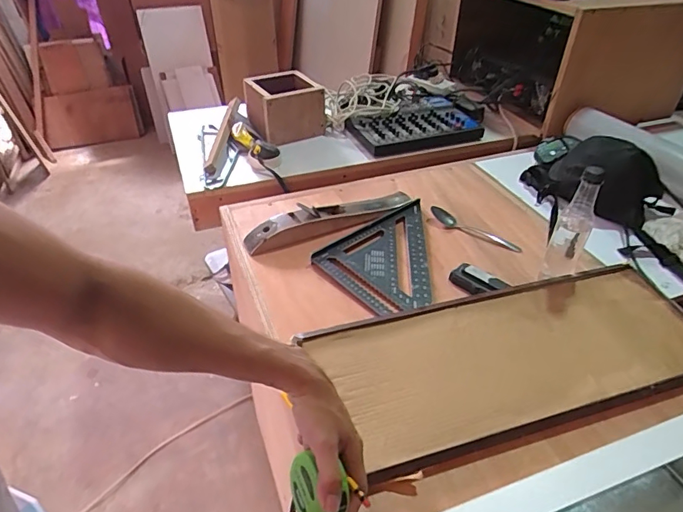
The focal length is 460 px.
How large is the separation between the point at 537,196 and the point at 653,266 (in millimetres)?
277

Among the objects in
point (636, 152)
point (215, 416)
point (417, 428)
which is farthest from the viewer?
point (215, 416)

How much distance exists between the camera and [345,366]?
65.1 centimetres

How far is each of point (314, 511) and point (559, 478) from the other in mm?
287

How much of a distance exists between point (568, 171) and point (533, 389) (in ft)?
1.899

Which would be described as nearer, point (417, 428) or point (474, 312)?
point (417, 428)

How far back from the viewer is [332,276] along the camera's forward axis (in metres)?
0.824

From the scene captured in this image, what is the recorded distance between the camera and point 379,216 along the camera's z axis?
3.196ft

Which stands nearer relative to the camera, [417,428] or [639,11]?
[417,428]

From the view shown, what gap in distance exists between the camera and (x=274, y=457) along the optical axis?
1357 millimetres

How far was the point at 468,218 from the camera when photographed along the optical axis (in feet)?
3.297

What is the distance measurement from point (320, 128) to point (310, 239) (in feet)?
1.579

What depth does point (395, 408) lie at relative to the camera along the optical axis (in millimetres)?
607

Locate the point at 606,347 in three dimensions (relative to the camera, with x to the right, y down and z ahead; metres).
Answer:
(0.397, 0.138, 0.697)

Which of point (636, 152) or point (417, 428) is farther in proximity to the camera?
point (636, 152)

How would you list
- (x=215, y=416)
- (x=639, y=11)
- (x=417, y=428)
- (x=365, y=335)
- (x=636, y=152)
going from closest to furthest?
(x=417, y=428) < (x=365, y=335) < (x=636, y=152) < (x=639, y=11) < (x=215, y=416)

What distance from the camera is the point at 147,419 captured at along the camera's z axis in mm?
1465

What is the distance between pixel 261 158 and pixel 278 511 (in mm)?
938

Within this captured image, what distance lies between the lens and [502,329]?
705 mm

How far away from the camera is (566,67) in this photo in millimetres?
1170

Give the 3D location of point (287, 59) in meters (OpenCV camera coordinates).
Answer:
(-0.281, -1.016, 2.398)

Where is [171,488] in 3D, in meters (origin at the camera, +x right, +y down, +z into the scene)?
(-0.479, 0.656, 1.306)

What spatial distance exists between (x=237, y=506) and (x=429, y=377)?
2.992 feet
